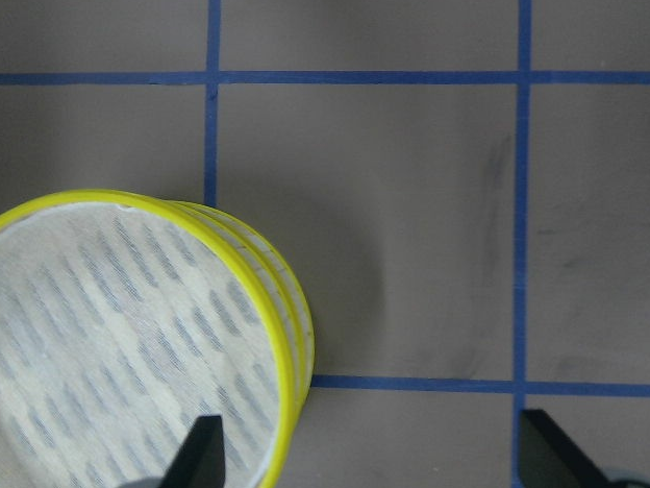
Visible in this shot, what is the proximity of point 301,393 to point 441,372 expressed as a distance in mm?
129

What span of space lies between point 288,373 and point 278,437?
34mm

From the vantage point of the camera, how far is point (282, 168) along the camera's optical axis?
38.0 centimetres

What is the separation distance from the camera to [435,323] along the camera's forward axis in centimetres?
37.4

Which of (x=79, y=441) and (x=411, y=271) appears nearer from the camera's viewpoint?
(x=79, y=441)

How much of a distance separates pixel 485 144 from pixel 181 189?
24.2cm

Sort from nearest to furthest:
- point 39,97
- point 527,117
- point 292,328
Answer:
1. point 292,328
2. point 527,117
3. point 39,97

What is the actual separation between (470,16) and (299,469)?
1.246ft

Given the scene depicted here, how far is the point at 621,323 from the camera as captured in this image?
364 millimetres

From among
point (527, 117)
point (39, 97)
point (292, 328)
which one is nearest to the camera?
point (292, 328)

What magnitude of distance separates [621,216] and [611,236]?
1.7cm

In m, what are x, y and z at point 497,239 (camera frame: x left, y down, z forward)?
(-0.133, -0.004, 0.370)

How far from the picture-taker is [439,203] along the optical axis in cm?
37.2

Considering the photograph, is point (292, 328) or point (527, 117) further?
point (527, 117)

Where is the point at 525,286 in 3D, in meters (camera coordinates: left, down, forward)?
(-0.155, 0.033, 0.369)

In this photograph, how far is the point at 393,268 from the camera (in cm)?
37.6

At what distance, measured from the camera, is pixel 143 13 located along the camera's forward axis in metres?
0.386

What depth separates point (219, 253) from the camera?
0.848 feet

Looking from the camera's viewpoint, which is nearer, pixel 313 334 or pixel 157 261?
pixel 157 261

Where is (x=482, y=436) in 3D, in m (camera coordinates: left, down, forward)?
(-0.123, 0.150, 0.374)

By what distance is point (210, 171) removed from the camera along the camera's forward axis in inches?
15.14

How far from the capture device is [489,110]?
1.207 feet

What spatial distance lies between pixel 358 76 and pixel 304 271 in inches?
6.24
